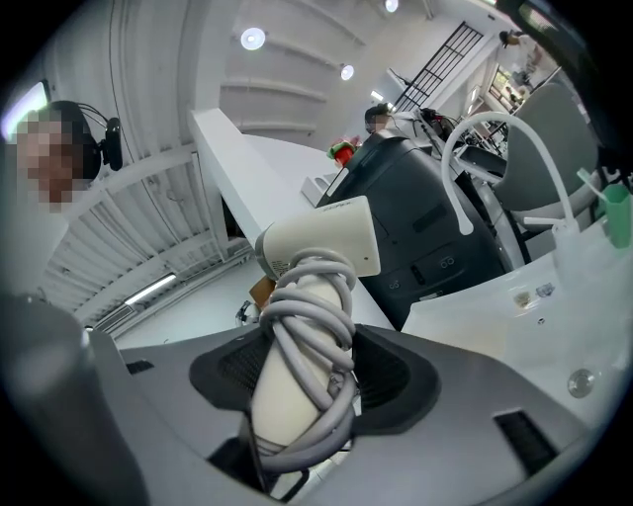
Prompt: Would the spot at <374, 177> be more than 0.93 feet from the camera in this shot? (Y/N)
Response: Y

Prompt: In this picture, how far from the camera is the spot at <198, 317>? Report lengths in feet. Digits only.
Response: 10.0

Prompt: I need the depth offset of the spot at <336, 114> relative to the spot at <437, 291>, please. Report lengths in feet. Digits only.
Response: 12.7

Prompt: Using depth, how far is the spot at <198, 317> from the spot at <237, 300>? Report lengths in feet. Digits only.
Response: 3.7

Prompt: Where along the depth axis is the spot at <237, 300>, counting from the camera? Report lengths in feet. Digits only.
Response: 12.0

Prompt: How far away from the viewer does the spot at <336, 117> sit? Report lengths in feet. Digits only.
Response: 14.5

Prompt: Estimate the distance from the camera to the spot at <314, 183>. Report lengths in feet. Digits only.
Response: 6.7

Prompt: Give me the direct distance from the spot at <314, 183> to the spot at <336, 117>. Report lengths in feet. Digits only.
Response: 15.6

